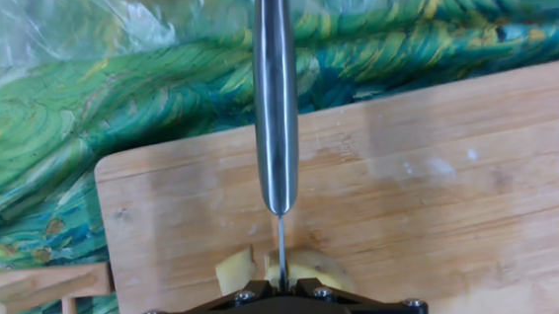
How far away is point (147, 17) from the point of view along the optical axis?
302 millimetres

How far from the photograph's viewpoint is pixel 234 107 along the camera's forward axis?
0.938 feet

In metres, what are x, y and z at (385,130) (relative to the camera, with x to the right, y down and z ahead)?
(0.074, -0.019, 0.274)

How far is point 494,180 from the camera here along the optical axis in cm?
26.7

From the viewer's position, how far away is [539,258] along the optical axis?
26.2cm

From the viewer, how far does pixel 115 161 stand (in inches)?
11.18

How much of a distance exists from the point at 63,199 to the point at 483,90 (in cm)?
30.4

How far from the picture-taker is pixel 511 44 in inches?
10.70

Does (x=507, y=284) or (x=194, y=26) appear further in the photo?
(x=194, y=26)

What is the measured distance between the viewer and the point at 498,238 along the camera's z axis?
0.265 meters

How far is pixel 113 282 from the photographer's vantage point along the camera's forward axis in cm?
28.6

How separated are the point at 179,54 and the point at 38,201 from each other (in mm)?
146

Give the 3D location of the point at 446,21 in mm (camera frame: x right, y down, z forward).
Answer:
(118, -95, 279)

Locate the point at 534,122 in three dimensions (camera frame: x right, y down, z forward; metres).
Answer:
(0.173, -0.023, 0.267)

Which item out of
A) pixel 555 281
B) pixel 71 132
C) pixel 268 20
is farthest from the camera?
pixel 71 132

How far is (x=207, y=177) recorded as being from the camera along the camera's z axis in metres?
0.279

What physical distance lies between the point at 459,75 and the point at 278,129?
198 millimetres

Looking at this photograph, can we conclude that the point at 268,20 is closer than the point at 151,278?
Yes

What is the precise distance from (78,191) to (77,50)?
10.3cm

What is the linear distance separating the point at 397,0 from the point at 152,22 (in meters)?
0.179

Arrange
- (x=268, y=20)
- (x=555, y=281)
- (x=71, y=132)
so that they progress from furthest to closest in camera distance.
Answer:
(x=71, y=132)
(x=555, y=281)
(x=268, y=20)

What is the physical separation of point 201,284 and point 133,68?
0.530ft

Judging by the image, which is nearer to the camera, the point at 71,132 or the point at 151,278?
the point at 151,278
